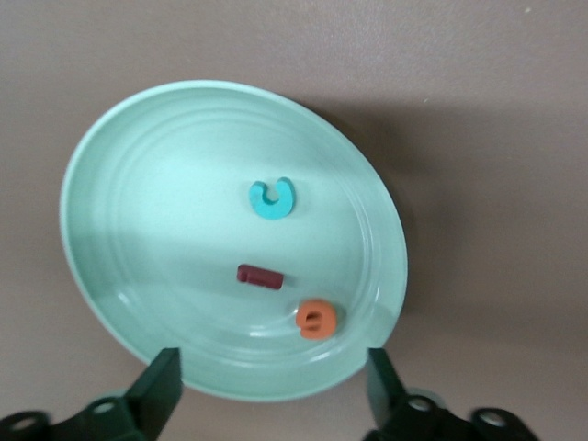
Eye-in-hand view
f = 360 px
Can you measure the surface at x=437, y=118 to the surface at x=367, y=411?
~20.3 centimetres

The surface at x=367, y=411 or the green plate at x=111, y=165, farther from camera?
The surface at x=367, y=411.

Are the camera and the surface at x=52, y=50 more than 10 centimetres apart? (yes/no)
Yes

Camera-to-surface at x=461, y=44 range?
The surface at x=461, y=44 sits about 15.9 centimetres away.

